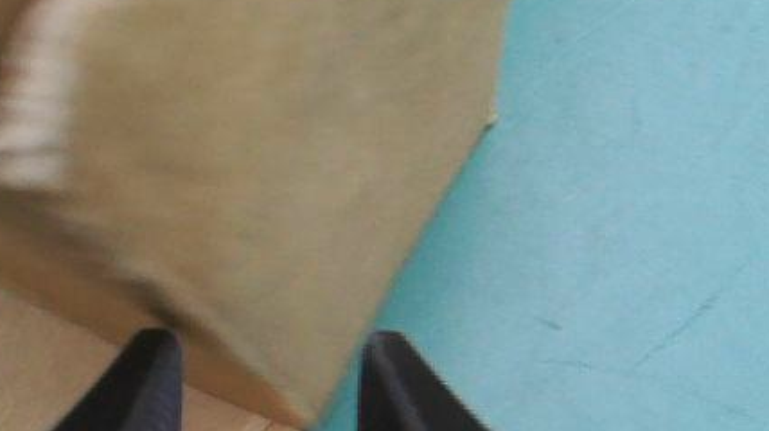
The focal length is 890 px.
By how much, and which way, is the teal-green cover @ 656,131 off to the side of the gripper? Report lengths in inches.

4.2 right

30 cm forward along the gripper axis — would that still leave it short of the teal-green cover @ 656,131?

nope

